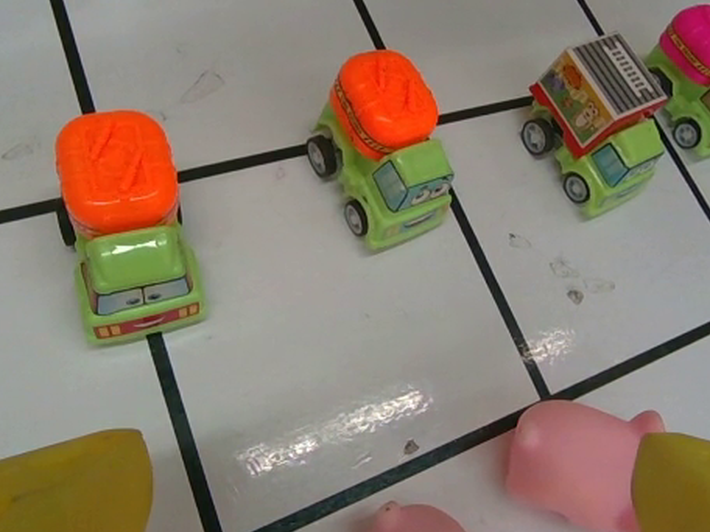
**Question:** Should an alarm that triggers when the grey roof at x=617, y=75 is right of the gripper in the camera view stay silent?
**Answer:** no

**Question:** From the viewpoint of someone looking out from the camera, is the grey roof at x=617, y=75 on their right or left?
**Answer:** right

